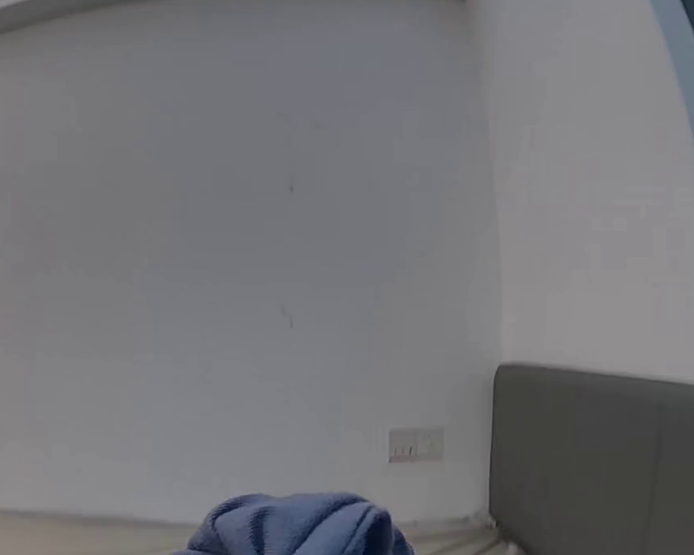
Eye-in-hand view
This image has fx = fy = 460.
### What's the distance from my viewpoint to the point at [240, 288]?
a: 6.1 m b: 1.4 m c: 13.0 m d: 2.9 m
b

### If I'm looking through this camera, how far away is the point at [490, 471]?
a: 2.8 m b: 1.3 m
b

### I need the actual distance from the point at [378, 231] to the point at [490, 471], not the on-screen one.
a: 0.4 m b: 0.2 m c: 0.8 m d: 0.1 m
c

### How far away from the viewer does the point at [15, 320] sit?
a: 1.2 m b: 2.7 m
a

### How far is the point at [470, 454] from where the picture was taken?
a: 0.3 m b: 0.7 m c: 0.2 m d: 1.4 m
d

